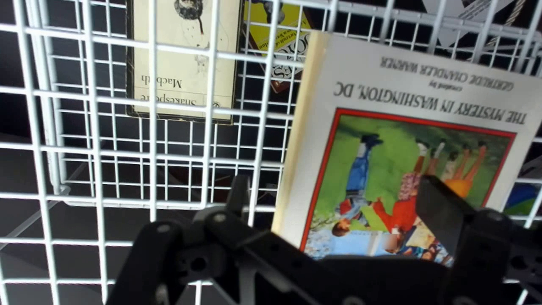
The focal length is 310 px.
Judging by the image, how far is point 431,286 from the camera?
8.4cm

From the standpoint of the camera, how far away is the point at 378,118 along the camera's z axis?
0.491 feet

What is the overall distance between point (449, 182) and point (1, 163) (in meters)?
0.596

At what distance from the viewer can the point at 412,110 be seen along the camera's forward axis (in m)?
0.153

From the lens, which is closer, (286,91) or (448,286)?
(448,286)

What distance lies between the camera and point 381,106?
0.148m

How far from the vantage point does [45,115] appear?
0.962 ft

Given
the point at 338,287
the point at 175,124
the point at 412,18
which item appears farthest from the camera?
the point at 175,124

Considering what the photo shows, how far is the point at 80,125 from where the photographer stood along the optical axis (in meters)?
0.507

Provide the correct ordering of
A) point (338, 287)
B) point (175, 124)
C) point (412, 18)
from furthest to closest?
point (175, 124) > point (412, 18) > point (338, 287)

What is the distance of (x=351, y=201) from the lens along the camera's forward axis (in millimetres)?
164

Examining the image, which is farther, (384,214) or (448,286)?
(384,214)

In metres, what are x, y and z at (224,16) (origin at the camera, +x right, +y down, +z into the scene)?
(-0.048, -0.132, 0.299)

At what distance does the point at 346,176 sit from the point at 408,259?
6.5cm

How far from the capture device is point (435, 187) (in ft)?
0.460

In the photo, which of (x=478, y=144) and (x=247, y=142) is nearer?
(x=478, y=144)

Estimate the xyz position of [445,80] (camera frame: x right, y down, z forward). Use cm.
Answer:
(8.3, -3.5, 15.0)

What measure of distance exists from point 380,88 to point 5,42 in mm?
557

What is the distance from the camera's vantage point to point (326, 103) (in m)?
0.140

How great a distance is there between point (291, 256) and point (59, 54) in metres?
0.531

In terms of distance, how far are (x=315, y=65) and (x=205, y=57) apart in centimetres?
20.1

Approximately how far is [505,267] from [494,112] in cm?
10.9

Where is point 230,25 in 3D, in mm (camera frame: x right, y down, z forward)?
(-42, -124, 302)
